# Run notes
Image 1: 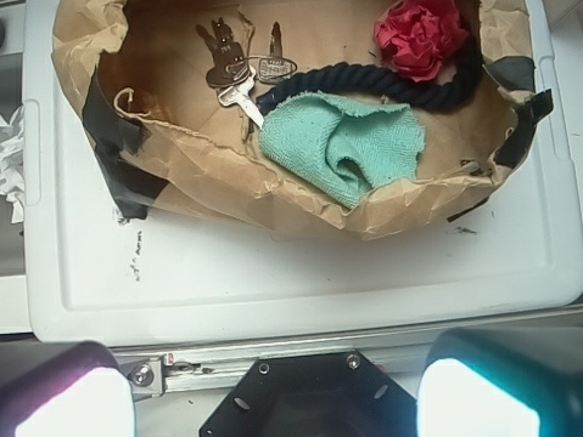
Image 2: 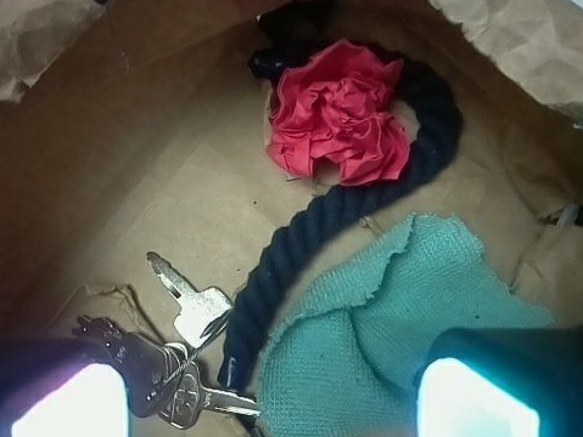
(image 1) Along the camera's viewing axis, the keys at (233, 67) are thirty centimetres out.
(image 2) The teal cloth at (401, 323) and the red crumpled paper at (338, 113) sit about nine centimetres from each other.
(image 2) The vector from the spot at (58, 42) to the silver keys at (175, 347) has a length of thirteen centimetres.
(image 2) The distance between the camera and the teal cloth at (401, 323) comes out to seventeen centimetres.
